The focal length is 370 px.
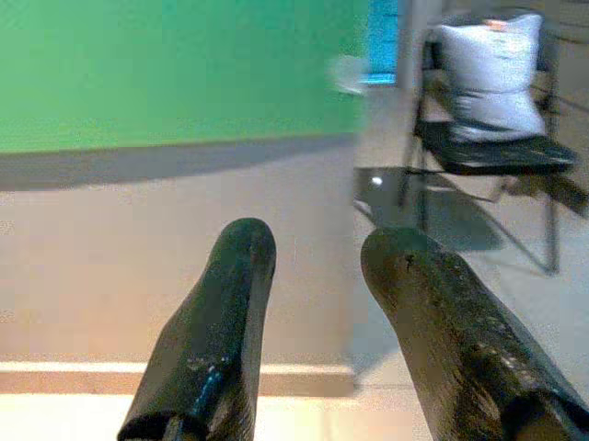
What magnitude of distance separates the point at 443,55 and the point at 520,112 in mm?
262

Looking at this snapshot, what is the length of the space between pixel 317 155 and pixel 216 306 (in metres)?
0.473

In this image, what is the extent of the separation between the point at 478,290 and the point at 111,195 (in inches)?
23.39

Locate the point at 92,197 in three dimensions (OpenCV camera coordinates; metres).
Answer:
(-0.311, -0.029, 0.573)

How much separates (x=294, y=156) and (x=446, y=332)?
0.473 metres

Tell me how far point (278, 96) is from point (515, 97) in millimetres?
851

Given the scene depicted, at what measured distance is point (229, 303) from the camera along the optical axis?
64 millimetres

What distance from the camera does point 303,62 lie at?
0.436m

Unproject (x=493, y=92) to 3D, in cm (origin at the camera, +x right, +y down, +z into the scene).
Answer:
(53.7, -33.7, 100.8)

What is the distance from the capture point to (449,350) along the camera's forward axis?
64mm

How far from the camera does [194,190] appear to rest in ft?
1.838

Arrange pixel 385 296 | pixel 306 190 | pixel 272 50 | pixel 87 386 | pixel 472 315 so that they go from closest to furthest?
1. pixel 472 315
2. pixel 385 296
3. pixel 272 50
4. pixel 306 190
5. pixel 87 386

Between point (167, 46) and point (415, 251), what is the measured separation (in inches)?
17.42

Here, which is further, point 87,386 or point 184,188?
point 87,386

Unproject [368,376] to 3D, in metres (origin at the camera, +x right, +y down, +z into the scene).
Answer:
(0.171, 0.371, 0.867)

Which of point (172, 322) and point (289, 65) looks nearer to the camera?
point (172, 322)

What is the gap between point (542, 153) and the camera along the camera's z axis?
0.968 meters

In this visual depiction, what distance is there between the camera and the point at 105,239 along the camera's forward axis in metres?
0.618

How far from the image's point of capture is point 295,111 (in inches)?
18.73

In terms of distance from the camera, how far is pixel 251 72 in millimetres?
445

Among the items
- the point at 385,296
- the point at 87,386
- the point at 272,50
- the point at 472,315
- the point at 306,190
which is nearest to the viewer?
the point at 472,315

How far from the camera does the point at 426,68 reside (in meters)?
1.087

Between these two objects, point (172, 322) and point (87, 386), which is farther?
point (87, 386)
